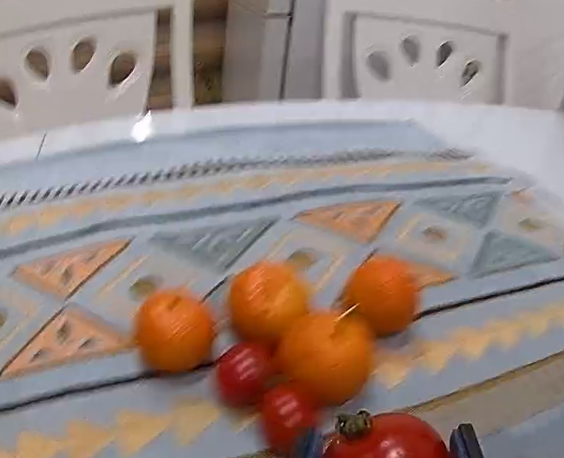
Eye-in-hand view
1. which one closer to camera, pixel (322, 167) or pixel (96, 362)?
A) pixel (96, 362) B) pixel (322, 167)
A
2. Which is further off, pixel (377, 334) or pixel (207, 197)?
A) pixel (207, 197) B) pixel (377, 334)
A
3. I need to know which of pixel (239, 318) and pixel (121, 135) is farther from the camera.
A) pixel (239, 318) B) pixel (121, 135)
B
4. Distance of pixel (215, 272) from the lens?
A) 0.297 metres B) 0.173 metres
A
